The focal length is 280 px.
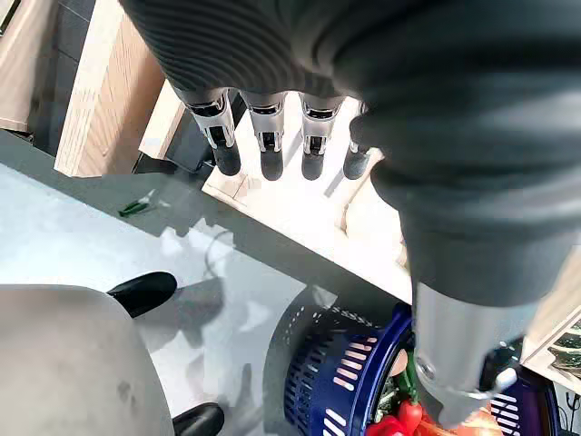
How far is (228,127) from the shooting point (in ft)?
0.487

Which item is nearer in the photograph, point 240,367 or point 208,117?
point 208,117

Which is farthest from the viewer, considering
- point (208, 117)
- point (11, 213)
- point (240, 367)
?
point (240, 367)

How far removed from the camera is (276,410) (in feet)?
2.503

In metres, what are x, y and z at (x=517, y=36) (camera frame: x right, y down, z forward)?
(0.030, -0.027, 0.039)

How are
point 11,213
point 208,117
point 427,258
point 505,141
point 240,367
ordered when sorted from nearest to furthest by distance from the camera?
point 505,141 → point 427,258 → point 208,117 → point 11,213 → point 240,367

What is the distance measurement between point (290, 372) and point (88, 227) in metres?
0.519

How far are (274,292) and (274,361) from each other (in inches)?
7.31

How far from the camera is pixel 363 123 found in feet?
0.209

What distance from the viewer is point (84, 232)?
59.1 cm

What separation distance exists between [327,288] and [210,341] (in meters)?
0.317

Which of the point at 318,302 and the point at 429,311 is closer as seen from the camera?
the point at 429,311

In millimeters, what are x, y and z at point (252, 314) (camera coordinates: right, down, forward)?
(-110, 198, 704)

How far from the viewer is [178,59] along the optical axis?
0.082 metres

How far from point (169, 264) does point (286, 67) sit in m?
0.642

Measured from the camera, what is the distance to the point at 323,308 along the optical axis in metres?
0.752

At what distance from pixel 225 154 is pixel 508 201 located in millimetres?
140

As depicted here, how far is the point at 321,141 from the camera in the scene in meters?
0.163

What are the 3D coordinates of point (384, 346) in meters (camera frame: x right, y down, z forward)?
(0.132, 0.169, 0.432)

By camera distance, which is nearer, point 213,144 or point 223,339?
point 213,144

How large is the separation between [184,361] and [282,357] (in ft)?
0.784

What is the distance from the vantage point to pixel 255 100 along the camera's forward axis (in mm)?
125

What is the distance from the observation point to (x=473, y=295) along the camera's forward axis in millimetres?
63
